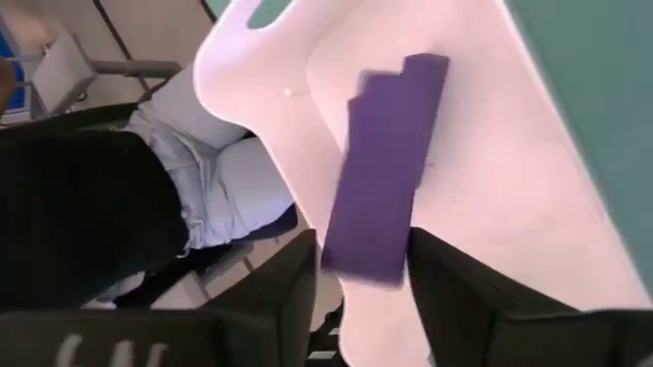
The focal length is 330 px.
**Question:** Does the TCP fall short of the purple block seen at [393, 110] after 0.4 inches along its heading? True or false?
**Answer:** True.

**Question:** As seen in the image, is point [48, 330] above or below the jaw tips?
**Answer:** Below.

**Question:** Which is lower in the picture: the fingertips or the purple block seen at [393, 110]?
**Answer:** The fingertips.

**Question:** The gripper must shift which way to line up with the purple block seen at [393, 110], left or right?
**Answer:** Right.

